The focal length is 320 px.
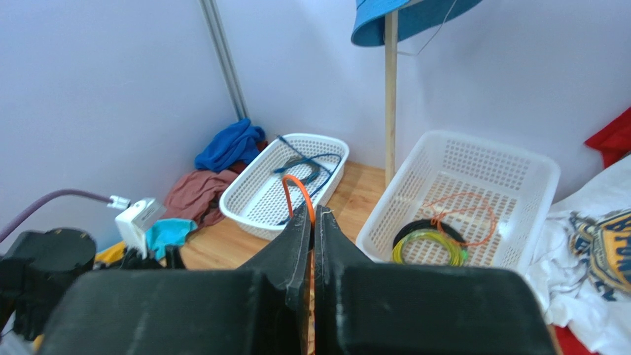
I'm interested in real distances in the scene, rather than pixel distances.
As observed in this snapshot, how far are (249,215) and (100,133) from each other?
1.290 feet

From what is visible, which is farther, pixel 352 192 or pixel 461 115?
pixel 352 192

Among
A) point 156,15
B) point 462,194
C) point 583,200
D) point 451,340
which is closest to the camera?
point 451,340

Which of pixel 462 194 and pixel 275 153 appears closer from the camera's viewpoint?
pixel 462 194

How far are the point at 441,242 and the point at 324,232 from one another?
0.608m

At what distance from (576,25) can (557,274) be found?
410 millimetres

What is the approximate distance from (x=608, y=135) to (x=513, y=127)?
145mm

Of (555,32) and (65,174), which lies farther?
(65,174)

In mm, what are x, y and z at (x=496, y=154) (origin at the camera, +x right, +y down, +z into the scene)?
(382, -45, 652)

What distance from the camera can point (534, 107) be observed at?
1.985ft

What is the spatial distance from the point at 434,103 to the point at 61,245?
0.694 m

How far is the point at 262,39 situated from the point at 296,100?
187mm

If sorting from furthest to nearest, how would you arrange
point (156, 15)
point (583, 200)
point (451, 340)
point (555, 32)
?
point (156, 15), point (583, 200), point (555, 32), point (451, 340)

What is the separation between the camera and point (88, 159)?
0.714 meters

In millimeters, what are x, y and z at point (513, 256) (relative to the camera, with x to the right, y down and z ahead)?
(353, 140, 549)

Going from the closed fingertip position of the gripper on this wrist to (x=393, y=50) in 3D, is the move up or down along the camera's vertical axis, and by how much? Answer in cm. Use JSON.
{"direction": "up", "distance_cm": 22.6}

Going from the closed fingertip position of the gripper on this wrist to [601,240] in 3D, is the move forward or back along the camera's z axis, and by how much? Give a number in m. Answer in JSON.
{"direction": "forward", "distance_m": 0.321}

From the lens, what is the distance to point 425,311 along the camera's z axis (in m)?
0.031

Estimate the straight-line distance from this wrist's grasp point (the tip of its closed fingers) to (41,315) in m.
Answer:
0.341

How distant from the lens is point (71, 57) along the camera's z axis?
0.645 meters

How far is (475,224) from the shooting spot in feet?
2.164

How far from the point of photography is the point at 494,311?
1.22 inches

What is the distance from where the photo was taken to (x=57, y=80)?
2.083 ft

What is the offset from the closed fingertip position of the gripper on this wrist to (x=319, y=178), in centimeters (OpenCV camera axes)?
(2.3, -1.1, 75.3)

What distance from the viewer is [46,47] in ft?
1.990

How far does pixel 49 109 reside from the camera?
63.3cm

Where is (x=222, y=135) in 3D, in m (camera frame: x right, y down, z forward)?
(-0.270, -0.123, 0.966)
